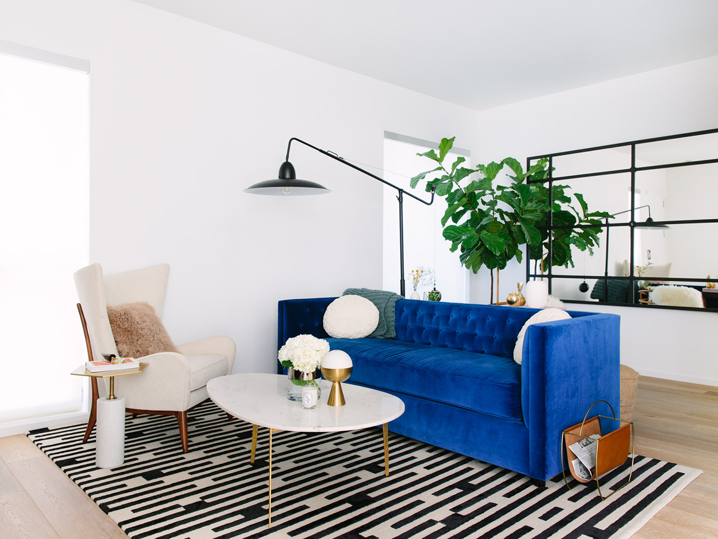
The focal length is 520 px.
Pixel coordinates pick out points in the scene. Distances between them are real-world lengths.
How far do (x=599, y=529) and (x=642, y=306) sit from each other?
3.61 meters

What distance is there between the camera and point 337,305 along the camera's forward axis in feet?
13.3

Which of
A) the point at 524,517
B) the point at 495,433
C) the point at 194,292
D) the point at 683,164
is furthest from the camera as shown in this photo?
the point at 683,164

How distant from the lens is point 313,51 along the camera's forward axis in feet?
15.2

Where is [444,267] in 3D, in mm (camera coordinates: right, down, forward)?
(1075, -24, 6498)

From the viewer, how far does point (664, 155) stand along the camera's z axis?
500 centimetres

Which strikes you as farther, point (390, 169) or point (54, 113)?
point (390, 169)

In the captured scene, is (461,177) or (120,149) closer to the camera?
(120,149)

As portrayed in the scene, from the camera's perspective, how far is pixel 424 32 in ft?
13.9

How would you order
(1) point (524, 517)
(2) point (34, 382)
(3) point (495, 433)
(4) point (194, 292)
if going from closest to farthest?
(1) point (524, 517)
(3) point (495, 433)
(2) point (34, 382)
(4) point (194, 292)

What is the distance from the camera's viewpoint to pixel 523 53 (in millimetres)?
4666

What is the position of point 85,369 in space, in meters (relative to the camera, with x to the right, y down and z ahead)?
(-1.48, 0.54, 2.78)

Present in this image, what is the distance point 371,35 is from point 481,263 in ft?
8.76

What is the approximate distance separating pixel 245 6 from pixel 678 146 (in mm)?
4089

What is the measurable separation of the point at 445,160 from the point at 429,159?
0.97ft

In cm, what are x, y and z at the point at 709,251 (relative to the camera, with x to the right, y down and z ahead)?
(317, -16, 471)

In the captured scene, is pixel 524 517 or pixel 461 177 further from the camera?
pixel 461 177

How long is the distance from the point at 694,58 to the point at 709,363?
2800mm

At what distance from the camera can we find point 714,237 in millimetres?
4681

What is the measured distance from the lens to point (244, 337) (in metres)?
4.34

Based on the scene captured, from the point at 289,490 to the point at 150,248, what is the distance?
2172 millimetres

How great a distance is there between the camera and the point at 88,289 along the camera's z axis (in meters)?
3.03

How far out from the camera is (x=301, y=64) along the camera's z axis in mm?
4757
